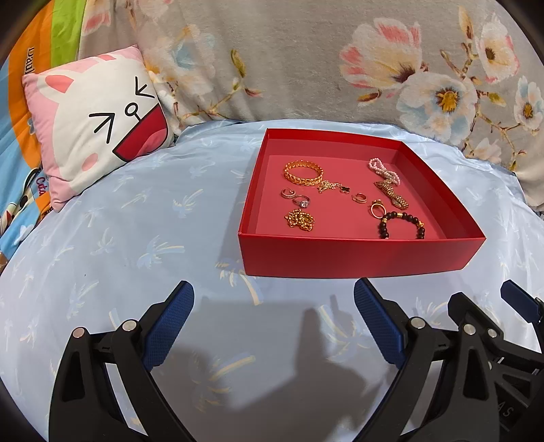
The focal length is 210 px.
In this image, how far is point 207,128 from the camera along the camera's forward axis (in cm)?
46.2

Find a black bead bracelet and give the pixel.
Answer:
(401, 224)

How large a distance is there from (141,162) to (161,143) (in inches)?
5.38

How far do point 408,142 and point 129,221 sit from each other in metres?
0.504

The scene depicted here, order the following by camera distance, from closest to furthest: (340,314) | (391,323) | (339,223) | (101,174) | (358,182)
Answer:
1. (391,323)
2. (340,314)
3. (339,223)
4. (358,182)
5. (101,174)

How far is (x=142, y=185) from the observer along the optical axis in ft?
0.945

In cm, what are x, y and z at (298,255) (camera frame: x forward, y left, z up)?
(14.7, -1.9, -2.5)

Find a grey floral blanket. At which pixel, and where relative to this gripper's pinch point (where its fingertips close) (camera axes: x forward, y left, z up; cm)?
(306, 61), offset (20.4, -7.0, 36.3)

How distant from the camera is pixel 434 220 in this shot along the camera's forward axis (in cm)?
21.8

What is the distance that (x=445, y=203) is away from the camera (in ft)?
0.650

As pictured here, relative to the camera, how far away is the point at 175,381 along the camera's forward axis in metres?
0.097

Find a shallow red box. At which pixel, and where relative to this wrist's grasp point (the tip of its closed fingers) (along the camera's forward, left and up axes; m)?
[357, 255], offset (0.013, -0.063, 0.009)

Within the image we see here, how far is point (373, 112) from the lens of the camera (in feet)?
1.270

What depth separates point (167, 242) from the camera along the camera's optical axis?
19.7cm

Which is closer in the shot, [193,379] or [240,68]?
[193,379]

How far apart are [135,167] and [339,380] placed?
448 mm

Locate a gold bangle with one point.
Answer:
[302, 172]

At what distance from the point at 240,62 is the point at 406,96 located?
370 millimetres

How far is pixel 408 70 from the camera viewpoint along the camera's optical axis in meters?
0.278

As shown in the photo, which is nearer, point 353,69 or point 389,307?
point 389,307

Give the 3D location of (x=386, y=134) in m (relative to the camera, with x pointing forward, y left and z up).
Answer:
(0.383, -0.251, 0.190)
